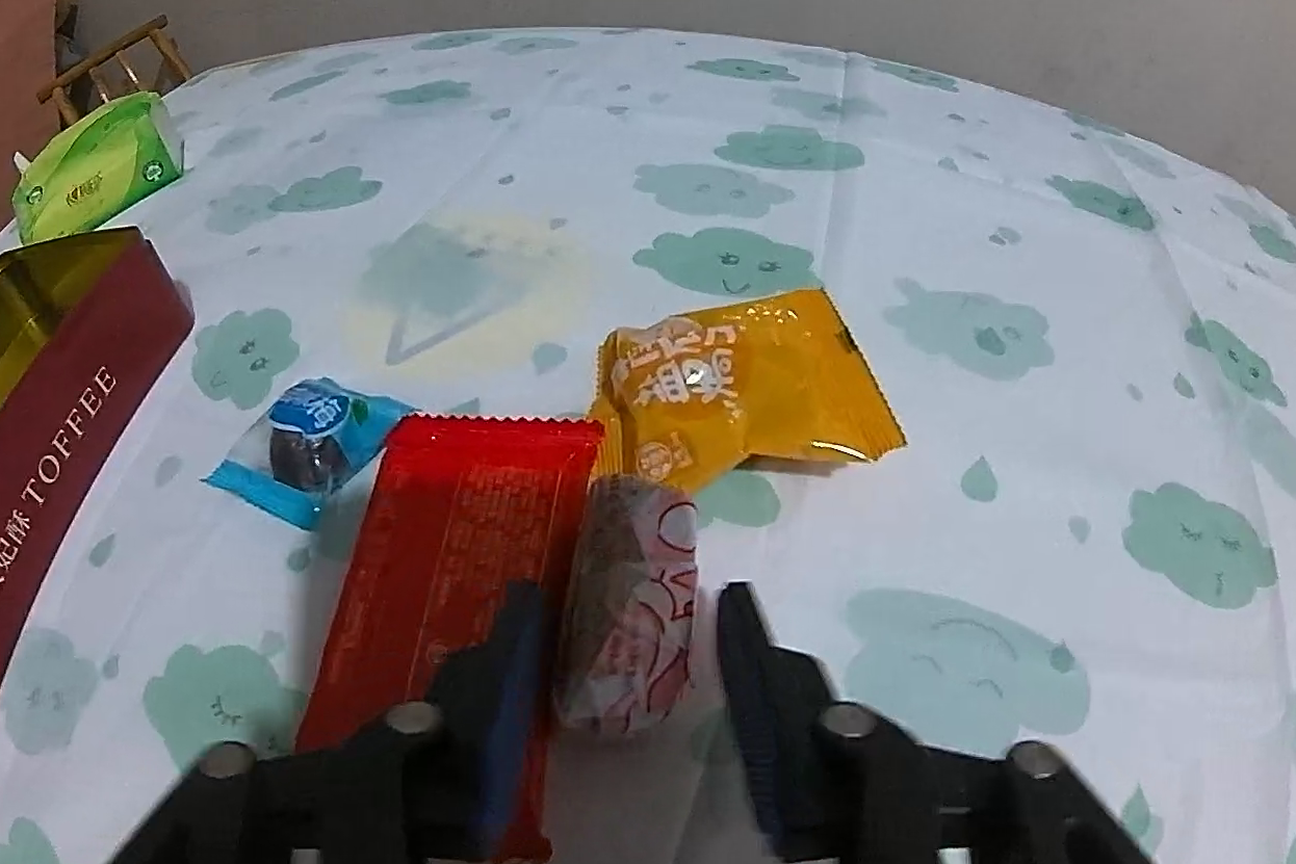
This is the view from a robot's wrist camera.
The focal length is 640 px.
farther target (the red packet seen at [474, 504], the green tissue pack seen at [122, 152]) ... the green tissue pack
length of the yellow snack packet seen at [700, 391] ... 7.7 centimeters
